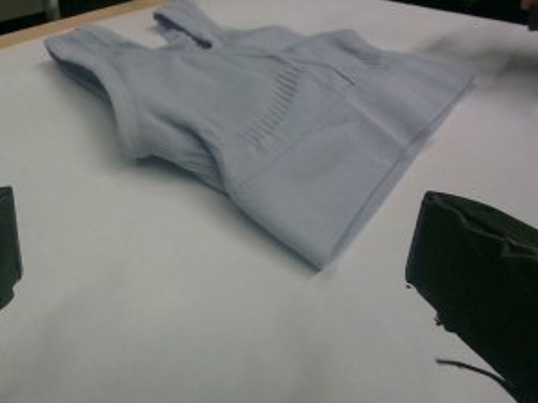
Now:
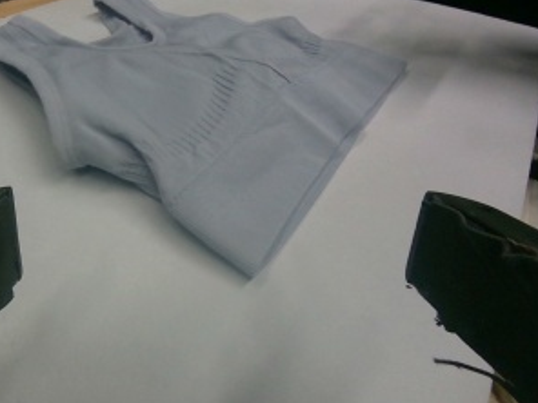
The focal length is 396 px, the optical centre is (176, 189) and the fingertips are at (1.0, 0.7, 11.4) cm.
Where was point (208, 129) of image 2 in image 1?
[271, 125]
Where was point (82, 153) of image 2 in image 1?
[147, 141]
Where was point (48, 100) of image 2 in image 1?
[114, 92]
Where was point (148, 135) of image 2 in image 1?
[211, 126]
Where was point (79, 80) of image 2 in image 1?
[144, 77]
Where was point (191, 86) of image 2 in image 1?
[253, 85]
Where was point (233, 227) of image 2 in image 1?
[299, 218]
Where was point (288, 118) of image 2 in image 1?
[352, 119]
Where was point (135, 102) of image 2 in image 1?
[198, 98]
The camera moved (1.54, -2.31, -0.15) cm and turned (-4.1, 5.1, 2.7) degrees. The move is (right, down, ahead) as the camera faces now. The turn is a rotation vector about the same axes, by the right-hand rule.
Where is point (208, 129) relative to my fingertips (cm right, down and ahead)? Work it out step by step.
Same point in image 1: (271, 125)
Lens distortion: small
With the camera's turn undone = (271, 125) rotated by (4.1, -5.1, -2.7) degrees = (232, 93)
Shift in y = 93 - 129 = -36 px
Pixels from centre = 93 - 189 = -96 px
Depth = (focal length * move down - pixels from centre * move ahead) / shift = (396 * (-2.31) - (-96) * (-0.15)) / (-36) = (-914.76 - 14.4) / (-36) = -929.16 / (-36) = 25.8 cm
Right of the camera = (x - centre x) * depth / focal length = (208 - 176) * 25.8 / 396 = 2.1 cm
Down from the camera = (y - centre y) * depth / focal length = (129 - 189) * 25.8 / 396 = -3.9 cm
Offset = (right, down, depth) - fingertips = (2.1, -3.9, 25.8) - (1.0, 0.7, 11.4) = (1.1, -4.6, 14.4) cm
Between the fingers? no
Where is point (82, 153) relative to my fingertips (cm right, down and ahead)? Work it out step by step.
Same point in image 1: (147, 141)
Lens distortion: small
With the camera's turn undone = (147, 141) rotated by (4.1, -5.1, -2.7) degrees = (108, 114)
Shift in y = 114 - 153 = -39 px
Pixels from centre = 114 - 189 = -75 px
Depth = (focal length * move down - pixels from centre * move ahead) / shift = (396 * (-2.31) - (-75) * (-0.15)) / (-39) = (-914.76 - 11.25) / (-39) = -926.01 / (-39) = 23.7 cm
Right of the camera = (x - centre x) * depth / focal length = (82 - 176) * 23.7 / 396 = -5.6 cm
Down from the camera = (y - centre y) * depth / focal length = (153 - 189) * 23.7 / 396 = -2.2 cm
Offset = (right, down, depth) - fingertips = (-5.6, -2.2, 23.7) - (1.0, 0.7, 11.4) = (-6.6, -2.9, 12.3) cm
Between the fingers? no
